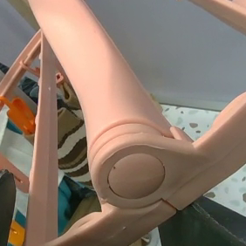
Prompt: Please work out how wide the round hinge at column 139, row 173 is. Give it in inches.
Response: 0.6 in

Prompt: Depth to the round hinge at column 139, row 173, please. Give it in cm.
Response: 10.1 cm

